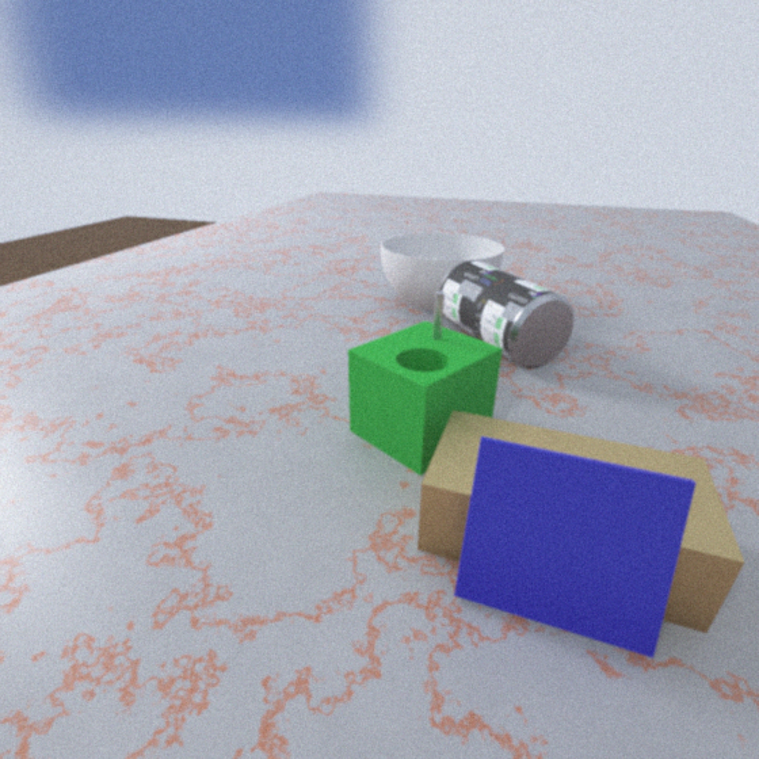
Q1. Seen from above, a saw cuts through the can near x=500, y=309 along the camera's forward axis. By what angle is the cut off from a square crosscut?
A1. 67°

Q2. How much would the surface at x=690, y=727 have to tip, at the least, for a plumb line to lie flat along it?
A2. 90°

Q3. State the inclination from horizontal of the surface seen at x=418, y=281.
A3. 74°

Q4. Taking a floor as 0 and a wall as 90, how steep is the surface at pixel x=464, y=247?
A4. 82°

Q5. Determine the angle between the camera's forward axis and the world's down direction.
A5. 62°

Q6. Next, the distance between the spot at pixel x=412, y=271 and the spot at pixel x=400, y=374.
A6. 25.3 cm

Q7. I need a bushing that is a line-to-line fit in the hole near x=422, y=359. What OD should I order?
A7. 3.2 cm

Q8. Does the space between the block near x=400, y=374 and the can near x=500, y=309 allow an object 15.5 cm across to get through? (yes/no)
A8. no

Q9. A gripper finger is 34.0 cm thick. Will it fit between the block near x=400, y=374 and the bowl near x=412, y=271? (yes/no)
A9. no

